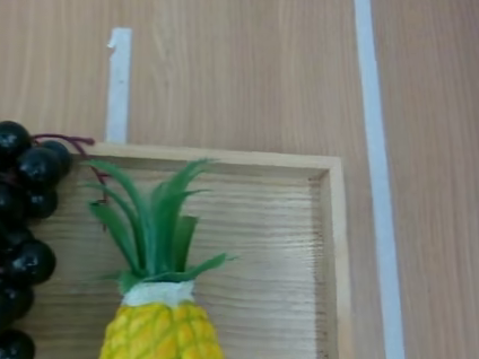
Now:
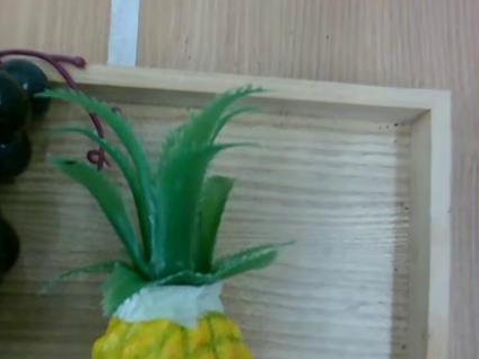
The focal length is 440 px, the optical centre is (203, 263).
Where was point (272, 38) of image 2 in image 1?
[222, 123]
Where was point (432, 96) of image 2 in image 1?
[329, 160]
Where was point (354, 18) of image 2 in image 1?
[277, 109]
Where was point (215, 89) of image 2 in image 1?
[183, 158]
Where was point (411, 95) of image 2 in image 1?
[315, 159]
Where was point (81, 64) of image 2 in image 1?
[91, 142]
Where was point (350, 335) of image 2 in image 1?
[286, 326]
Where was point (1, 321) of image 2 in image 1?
[30, 325]
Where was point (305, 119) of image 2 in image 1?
[246, 176]
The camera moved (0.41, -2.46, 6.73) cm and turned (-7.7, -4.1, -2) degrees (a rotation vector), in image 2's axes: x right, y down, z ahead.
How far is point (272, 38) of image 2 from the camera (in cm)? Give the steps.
Same point in image 1: (222, 123)
Lens distortion: small
Without the rotation = (222, 123) rotated by (7.7, 4.1, 2) degrees = (262, 55)
Disparity in y = 55 - 38 = 17 px
Pixels from centre = 55 - 263 = -208 px
Depth = (focal length · move down - pixels from centre · move ahead) / disparity = (440 · (-2.46) - (-208) · 6.73) / 17 = (-1082.4 - (-1399.84)) / 17 = 317.44 / 17 = 18.7 cm
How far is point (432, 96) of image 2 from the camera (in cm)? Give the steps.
Same point in image 1: (329, 160)
Lens distortion: small
Without the rotation = (329, 160) rotated by (7.7, 4.1, 2) degrees = (375, 97)
Disparity in x = 375 - 432 = -57 px
Pixels from centre = 375 - 203 = 172 px
Depth = (focal length · move right - pixels from centre · move ahead) / disparity = (440 · 0.41 - 172 · 6.73) / (-57) = (180.4 - 1157.56) / (-57) = -977.16 / (-57) = 17.1 cm
